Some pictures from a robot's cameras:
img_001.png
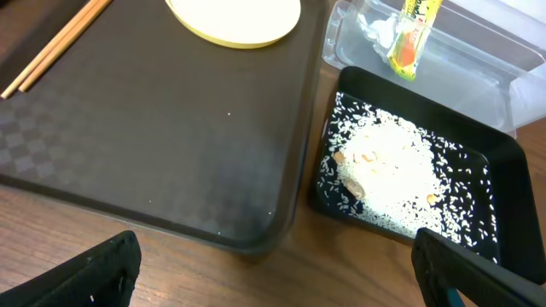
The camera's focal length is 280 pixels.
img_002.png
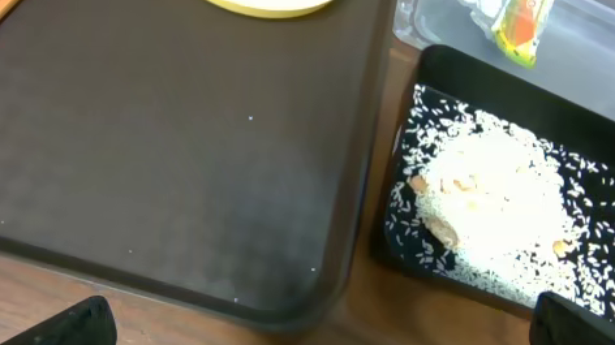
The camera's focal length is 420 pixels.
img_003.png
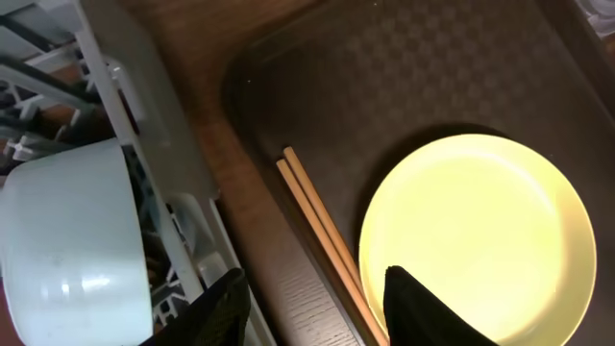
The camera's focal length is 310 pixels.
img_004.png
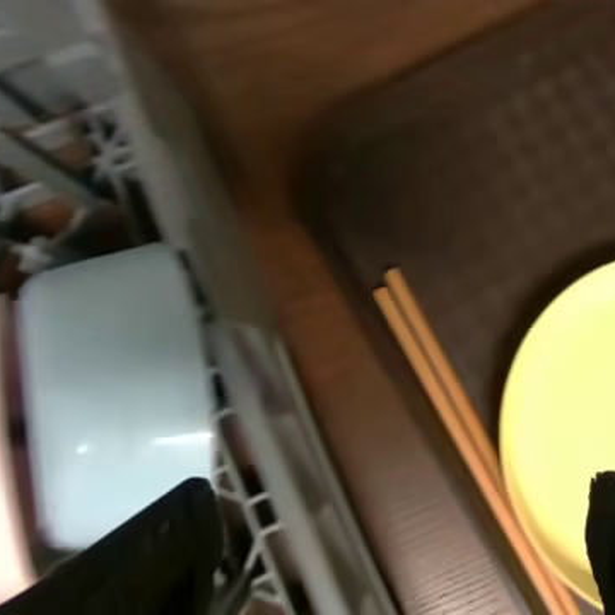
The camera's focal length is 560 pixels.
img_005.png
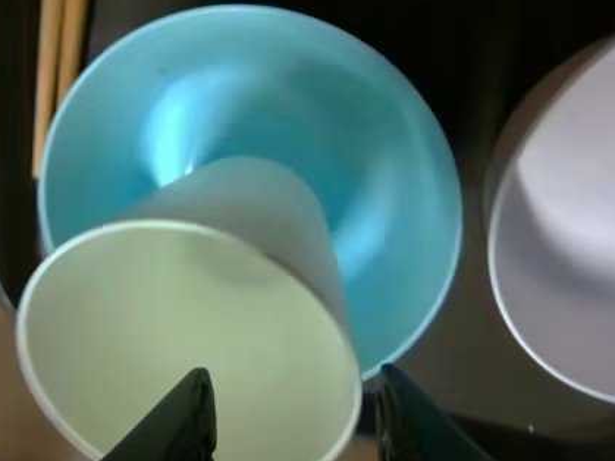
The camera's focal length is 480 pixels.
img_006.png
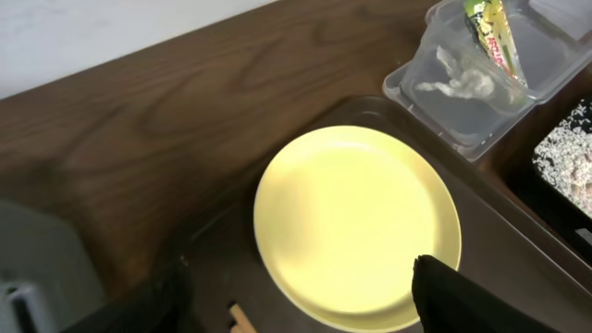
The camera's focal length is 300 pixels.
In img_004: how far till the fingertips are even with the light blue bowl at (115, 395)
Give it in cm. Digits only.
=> 6.9
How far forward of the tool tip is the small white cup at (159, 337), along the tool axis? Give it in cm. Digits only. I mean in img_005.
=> 4.1
